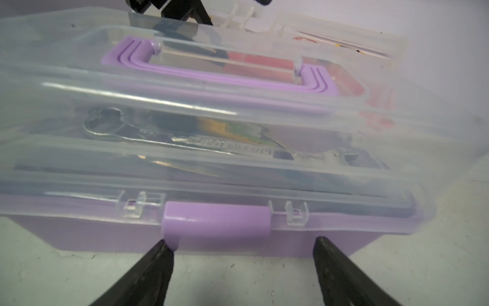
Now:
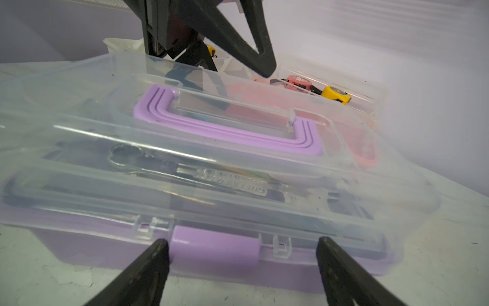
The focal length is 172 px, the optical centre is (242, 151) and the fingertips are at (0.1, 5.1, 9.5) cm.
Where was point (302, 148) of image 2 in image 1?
[314, 92]
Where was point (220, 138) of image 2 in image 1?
[212, 82]
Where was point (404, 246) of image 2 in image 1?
[435, 202]
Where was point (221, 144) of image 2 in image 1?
[214, 92]
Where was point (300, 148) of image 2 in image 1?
[312, 92]
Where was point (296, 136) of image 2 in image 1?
[306, 82]
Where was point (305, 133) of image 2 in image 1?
[316, 79]
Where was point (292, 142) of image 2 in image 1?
[302, 87]
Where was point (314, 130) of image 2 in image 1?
[327, 76]
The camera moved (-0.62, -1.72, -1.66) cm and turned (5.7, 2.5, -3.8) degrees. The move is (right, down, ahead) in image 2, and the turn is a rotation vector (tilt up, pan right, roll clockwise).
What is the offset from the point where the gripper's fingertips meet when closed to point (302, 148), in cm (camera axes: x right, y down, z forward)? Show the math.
Same point in image 1: (314, 92)
Lens distortion: small, but non-square pixels can throw off triangulation
Depth ≈ 11.3 cm
Right of the camera = (x - centre x) * depth / focal length = (302 - 242) * 11.3 / 172 = 3.9 cm
Down from the camera = (y - centre y) * depth / focal length = (148 - 151) * 11.3 / 172 = -0.2 cm
From the fingertips = (right, down, depth) - fingertips = (3.9, -0.2, 11.3) - (0.1, 5.1, 9.5) = (3.8, -5.3, 1.8) cm
Between the fingers? no
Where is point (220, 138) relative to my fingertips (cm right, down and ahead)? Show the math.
Same point in image 1: (212, 82)
Lens distortion: small
With the camera's turn undone = (212, 82) rotated by (-5.7, -2.5, 3.8) degrees = (209, 99)
Shift in y = 99 - 138 = -39 px
Pixels from centre = 99 - 151 = -52 px
Depth = (focal length * move down - pixels from centre * move ahead) / shift = (172 * (-1.72) - (-52) * (-1.66)) / (-39) = (-295.84 - 86.32) / (-39) = -382.16 / (-39) = 9.8 cm
Right of the camera = (x - centre x) * depth / focal length = (220 - 242) * 9.8 / 172 = -1.3 cm
Down from the camera = (y - centre y) * depth / focal length = (138 - 151) * 9.8 / 172 = -0.7 cm
From the fingertips = (right, down, depth) - fingertips = (-1.3, -0.7, 9.8) - (0.1, 5.1, 9.5) = (-1.4, -5.8, 0.3) cm
Between the fingers? no
